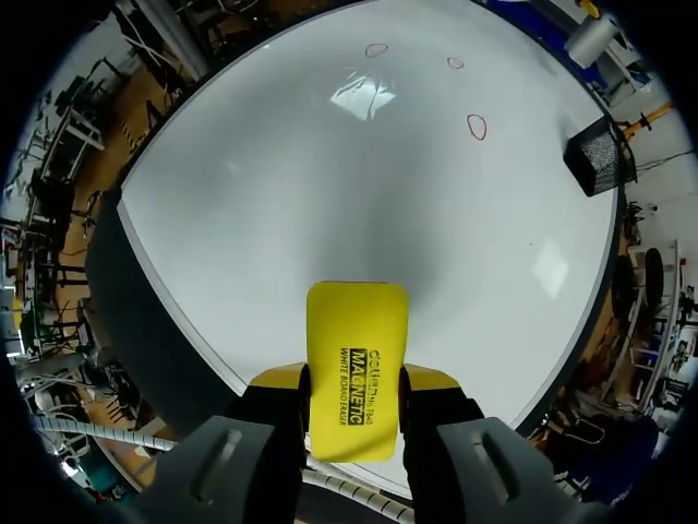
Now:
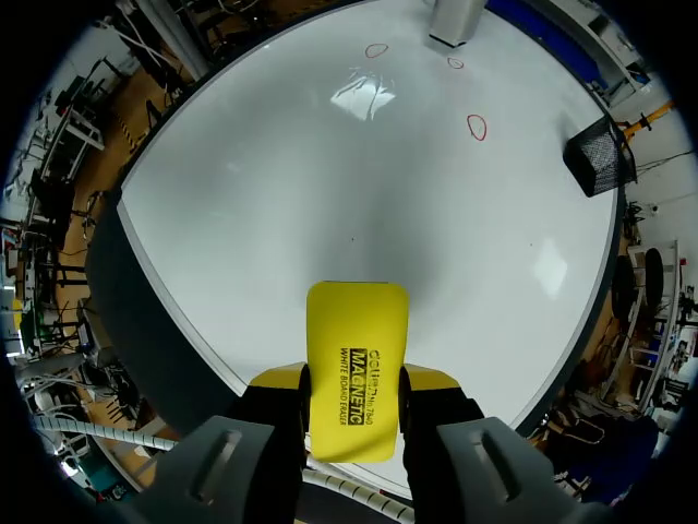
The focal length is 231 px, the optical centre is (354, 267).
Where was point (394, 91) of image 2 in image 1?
[394, 90]
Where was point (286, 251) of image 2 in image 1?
[286, 252]
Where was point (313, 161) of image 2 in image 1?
[313, 161]
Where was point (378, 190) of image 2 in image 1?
[378, 190]
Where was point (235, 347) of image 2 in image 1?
[235, 347]
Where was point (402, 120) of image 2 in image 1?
[402, 120]
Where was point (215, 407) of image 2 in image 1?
[215, 407]
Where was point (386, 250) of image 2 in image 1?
[386, 250]
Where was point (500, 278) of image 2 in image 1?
[500, 279]
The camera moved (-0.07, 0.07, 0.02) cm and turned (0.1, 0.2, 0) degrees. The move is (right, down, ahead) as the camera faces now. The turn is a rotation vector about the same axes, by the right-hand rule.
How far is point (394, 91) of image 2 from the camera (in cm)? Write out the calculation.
In image 1: (394, 90)
Lens distortion: too large to triangulate
Depth by eye ~ 18.7 cm
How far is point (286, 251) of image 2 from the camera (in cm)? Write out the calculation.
In image 1: (286, 252)
Lens distortion: small
With the camera's turn undone = (286, 252) rotated by (-0.1, -0.2, 0) degrees = (285, 252)
Disparity in x = 285 - 286 = -1 px, too small to triangulate
Depth by eye ~ 17.8 cm
